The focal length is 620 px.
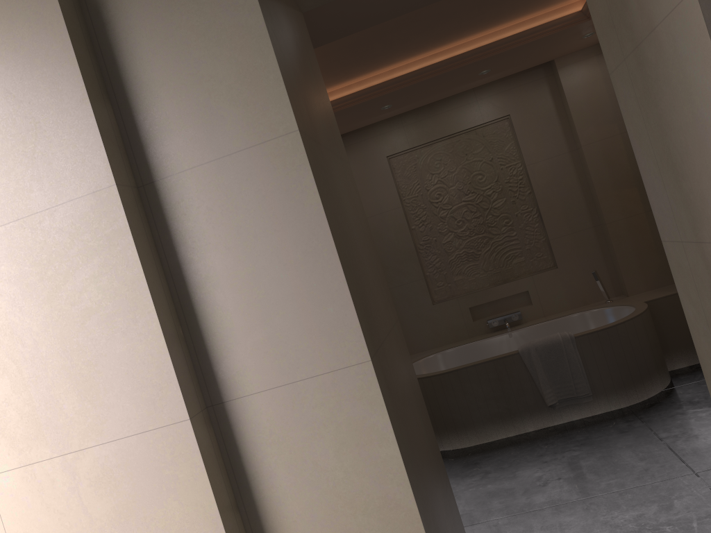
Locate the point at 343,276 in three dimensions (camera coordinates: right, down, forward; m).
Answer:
(-0.03, 0.03, 1.61)

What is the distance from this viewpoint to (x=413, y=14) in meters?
3.42

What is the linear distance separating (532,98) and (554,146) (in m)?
0.42

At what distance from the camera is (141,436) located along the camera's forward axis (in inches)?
63.3

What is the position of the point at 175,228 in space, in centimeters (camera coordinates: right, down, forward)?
(-49, -10, 168)

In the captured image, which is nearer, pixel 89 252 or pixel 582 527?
pixel 89 252

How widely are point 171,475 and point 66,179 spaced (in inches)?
32.2

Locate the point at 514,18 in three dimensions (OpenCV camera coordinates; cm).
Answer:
(104, -162, 402)

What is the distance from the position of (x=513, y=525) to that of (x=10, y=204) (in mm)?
2548

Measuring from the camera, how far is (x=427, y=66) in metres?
4.20

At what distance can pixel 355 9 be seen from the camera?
2725 mm

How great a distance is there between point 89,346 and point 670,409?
11.3ft

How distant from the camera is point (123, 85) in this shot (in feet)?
5.53

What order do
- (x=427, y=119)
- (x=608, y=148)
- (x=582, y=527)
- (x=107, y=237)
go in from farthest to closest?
(x=427, y=119)
(x=608, y=148)
(x=582, y=527)
(x=107, y=237)

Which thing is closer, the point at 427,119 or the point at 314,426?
the point at 314,426

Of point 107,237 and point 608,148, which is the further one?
point 608,148

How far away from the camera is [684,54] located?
1.60m

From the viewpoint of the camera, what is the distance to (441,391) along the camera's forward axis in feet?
13.9

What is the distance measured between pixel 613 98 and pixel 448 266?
183cm

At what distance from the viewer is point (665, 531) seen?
2.51 metres

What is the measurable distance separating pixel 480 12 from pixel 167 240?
281 cm

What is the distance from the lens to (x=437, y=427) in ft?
14.0

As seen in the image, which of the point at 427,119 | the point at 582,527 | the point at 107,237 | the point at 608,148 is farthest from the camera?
the point at 427,119
